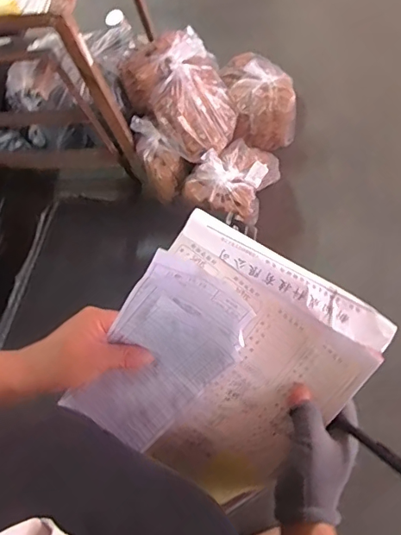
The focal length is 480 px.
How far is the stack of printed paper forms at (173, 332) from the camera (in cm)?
41.9
